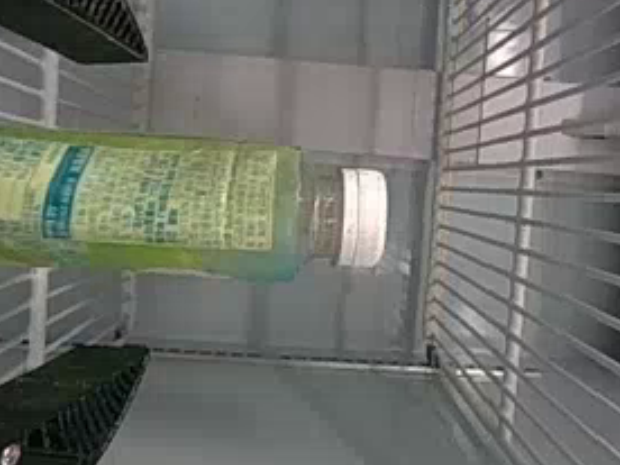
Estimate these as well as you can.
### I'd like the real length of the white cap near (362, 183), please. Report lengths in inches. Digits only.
1.4

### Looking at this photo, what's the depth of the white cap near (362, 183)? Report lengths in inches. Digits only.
7.5

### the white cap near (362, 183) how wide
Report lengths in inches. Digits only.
0.6

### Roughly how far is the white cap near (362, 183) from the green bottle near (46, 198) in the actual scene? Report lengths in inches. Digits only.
4.5

